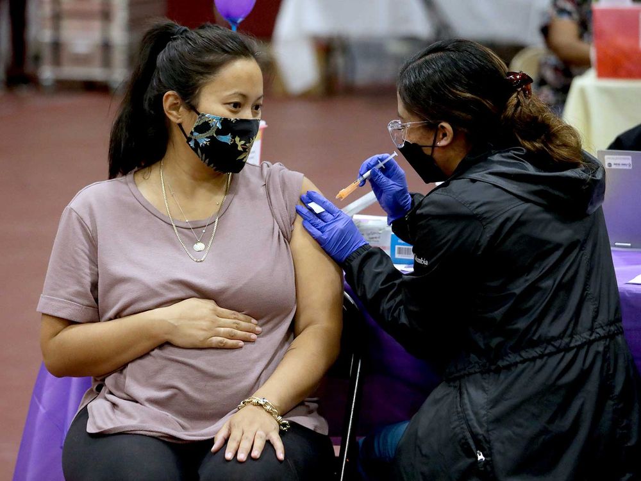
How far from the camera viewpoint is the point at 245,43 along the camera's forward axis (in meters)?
4.11

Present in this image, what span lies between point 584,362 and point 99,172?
8286 mm

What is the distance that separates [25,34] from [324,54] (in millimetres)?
2994

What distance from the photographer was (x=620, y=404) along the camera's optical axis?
11.8ft

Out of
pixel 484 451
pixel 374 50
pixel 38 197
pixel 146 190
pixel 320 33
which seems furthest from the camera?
pixel 374 50

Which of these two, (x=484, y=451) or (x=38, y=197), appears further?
(x=38, y=197)

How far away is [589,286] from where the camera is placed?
3590mm

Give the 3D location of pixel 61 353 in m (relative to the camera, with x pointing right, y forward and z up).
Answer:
(-0.56, 3.87, -0.24)

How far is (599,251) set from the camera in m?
3.65

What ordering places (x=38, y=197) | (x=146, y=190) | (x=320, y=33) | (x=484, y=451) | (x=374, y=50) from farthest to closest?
(x=374, y=50) > (x=320, y=33) > (x=38, y=197) > (x=146, y=190) > (x=484, y=451)

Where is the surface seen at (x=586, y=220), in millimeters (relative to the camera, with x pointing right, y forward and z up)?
(537, 3625, 39)

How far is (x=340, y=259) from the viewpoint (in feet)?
13.4

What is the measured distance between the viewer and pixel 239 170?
13.8 feet

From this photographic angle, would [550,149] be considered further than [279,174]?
No

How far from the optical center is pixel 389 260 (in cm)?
405

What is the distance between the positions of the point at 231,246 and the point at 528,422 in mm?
872

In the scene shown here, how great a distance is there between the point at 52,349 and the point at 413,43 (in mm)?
15044

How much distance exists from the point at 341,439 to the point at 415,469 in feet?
1.28

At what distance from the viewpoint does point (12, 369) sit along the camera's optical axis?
20.7ft

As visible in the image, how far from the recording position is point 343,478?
3.81m

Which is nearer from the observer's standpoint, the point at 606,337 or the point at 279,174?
the point at 606,337

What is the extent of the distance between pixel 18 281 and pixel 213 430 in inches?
170

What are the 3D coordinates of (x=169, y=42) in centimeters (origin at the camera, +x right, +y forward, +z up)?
(-35, 417, 46)
